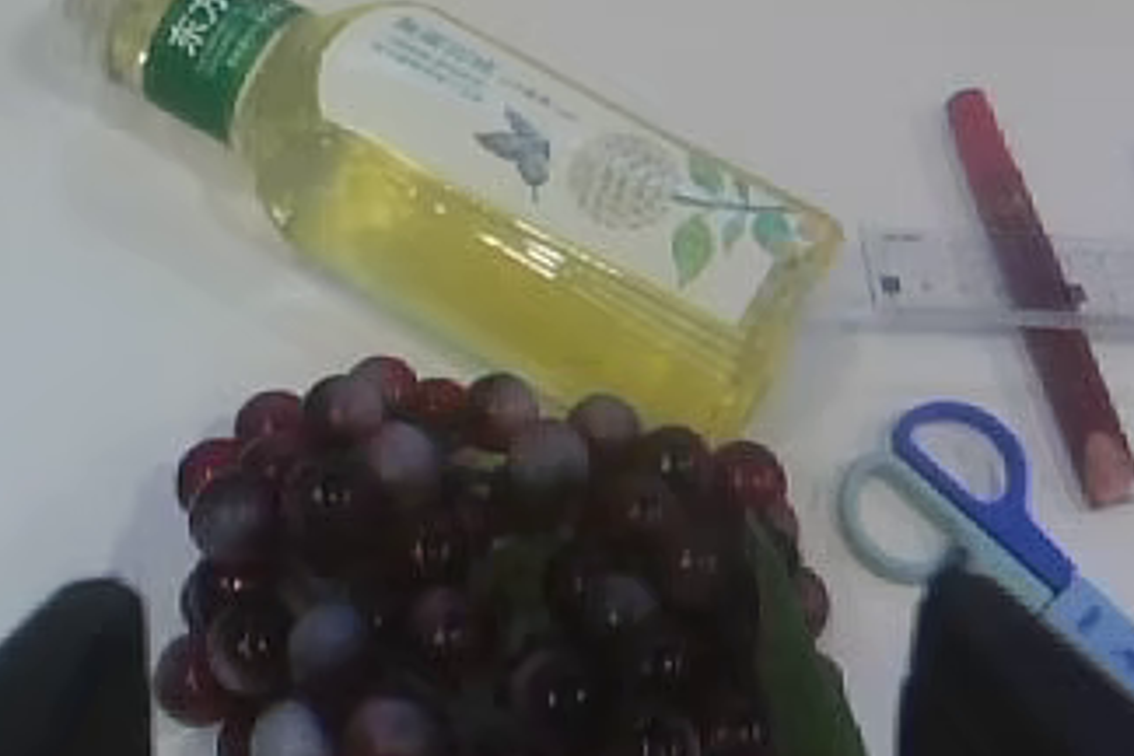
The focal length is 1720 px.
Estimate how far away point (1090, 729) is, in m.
0.095
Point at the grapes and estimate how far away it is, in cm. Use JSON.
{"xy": [495, 649], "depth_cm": 34.4}
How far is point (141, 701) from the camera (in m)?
0.117
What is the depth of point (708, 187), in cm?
40.0
